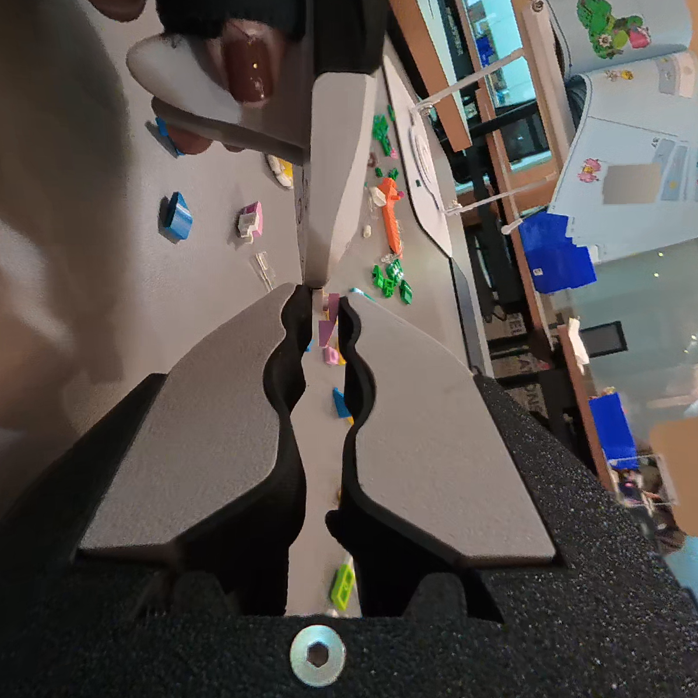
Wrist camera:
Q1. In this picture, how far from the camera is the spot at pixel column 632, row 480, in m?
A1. 1.69 m.

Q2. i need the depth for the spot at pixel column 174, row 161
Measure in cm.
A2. 17 cm.

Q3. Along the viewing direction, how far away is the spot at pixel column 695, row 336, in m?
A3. 3.59 m.

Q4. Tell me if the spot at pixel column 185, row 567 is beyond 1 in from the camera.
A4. Yes.

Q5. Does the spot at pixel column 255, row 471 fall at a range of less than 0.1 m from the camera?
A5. Yes.

